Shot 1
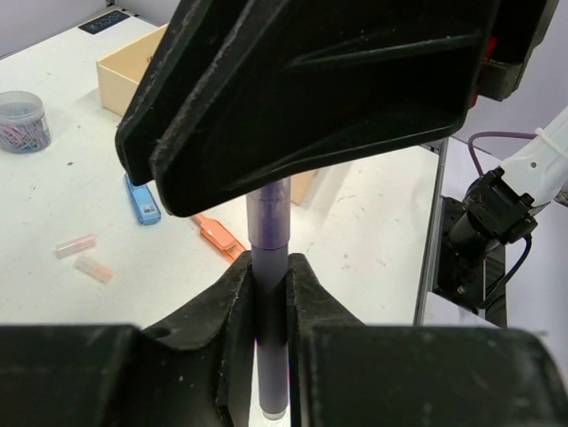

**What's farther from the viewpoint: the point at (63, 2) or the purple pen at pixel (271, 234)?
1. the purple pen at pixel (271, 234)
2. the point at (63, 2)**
2

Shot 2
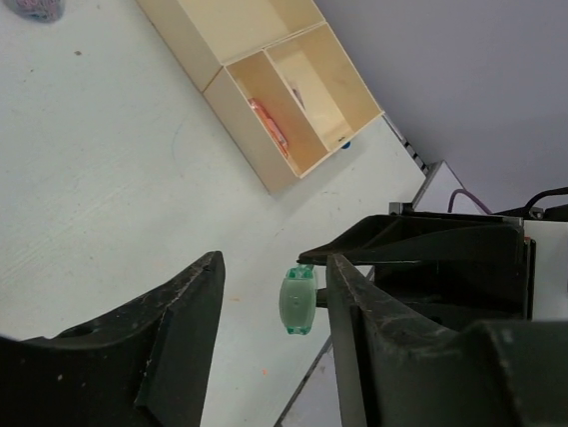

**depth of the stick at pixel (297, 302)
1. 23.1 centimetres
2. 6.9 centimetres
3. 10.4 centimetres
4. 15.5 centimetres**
4

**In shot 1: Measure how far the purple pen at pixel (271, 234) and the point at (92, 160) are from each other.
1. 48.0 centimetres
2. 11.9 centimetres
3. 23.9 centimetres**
1

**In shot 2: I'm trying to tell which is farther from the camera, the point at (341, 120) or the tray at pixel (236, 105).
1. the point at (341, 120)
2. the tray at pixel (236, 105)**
1

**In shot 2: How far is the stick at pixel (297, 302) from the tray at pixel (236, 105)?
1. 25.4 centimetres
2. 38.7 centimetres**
2

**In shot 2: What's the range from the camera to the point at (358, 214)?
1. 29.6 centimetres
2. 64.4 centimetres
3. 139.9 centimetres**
2

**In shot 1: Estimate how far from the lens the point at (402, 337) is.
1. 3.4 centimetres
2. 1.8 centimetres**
1

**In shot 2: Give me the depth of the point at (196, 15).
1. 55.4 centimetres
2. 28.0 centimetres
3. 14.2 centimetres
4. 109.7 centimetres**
1

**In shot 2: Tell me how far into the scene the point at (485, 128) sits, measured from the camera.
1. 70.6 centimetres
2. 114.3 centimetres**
1

